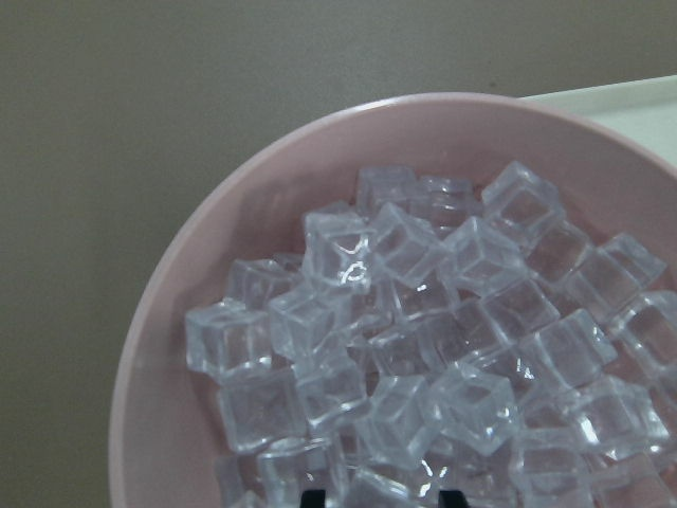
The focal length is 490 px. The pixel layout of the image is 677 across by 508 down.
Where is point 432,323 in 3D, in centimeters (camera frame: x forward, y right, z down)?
(18.7, 3.5, 2.7)

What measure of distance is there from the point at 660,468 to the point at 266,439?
0.475ft

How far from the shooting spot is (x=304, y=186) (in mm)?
183

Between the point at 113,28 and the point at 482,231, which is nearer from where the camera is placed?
the point at 482,231

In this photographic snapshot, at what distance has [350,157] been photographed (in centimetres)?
18.4

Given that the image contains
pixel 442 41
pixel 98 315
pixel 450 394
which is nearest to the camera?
pixel 450 394

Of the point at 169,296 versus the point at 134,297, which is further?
the point at 134,297

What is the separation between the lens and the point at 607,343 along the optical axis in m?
0.184

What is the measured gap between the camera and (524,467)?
17.3 cm

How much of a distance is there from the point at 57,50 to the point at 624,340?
341mm

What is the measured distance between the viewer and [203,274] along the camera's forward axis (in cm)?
16.3

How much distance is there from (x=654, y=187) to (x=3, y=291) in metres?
0.294

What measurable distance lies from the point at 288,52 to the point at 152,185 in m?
0.115

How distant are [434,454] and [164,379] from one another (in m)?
0.095

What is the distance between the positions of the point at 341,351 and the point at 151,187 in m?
0.158

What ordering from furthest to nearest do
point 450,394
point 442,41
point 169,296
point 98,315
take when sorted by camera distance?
point 442,41, point 98,315, point 450,394, point 169,296

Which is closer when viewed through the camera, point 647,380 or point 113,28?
point 647,380

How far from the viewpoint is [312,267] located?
16.6 cm

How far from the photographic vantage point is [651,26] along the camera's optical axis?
11.94 inches

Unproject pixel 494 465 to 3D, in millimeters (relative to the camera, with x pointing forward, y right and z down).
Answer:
(174, 55, 76)

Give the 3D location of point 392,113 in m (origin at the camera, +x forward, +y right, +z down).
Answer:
(0.173, 0.019, -0.049)

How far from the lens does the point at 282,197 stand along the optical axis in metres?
0.179

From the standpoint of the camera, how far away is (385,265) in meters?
0.170
